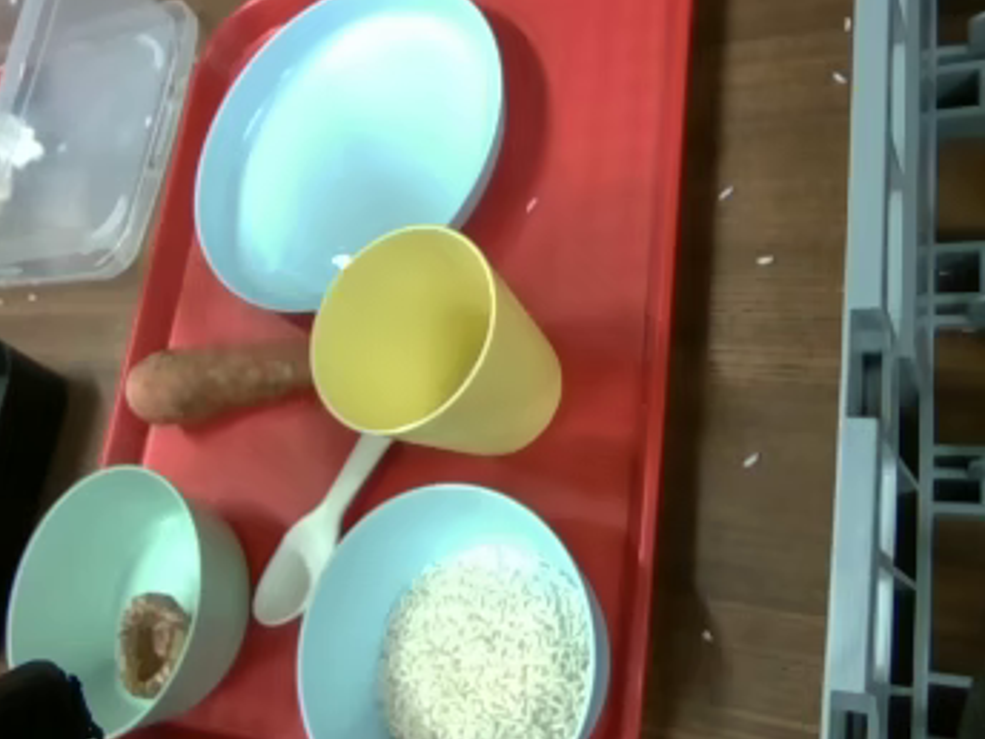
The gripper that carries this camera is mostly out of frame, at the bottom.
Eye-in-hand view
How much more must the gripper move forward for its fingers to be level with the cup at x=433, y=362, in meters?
The cup at x=433, y=362: 0.269m.
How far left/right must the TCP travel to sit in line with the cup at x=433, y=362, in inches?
Estimate: 1.4in left.
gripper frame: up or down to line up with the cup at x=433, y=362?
Go down.
